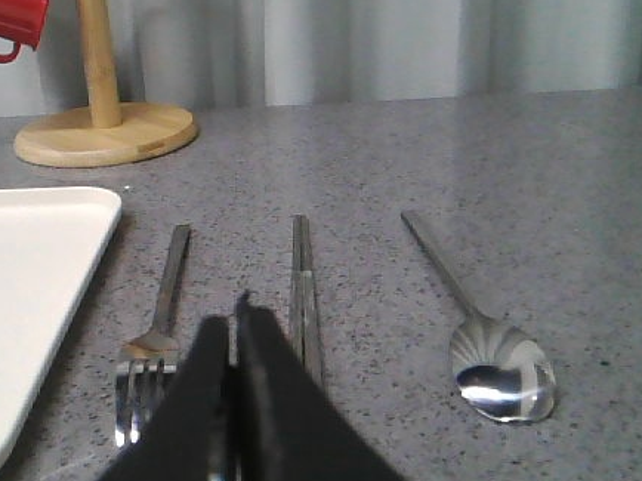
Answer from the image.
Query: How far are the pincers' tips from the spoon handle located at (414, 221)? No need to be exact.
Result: 0.31 meters
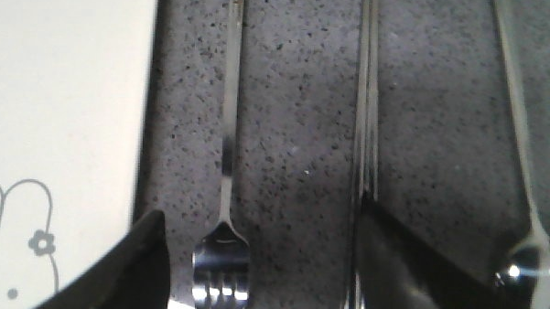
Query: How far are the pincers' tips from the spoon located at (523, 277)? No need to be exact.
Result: 0.15 meters
